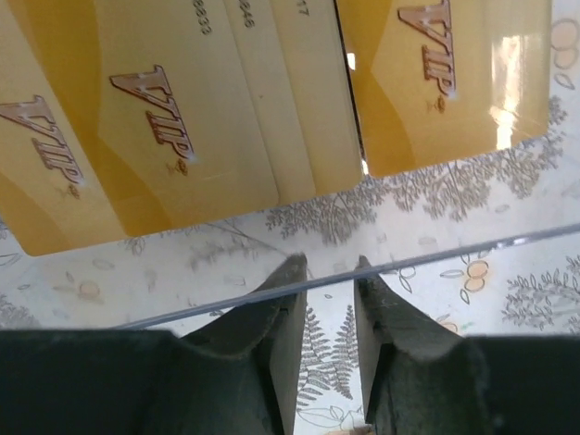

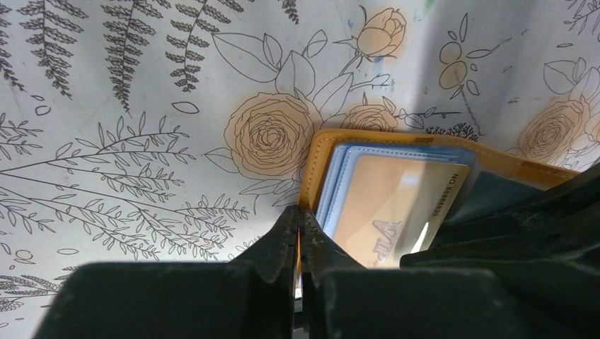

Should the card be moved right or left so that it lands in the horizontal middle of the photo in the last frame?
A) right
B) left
B) left
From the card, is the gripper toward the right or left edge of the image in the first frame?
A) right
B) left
A) right
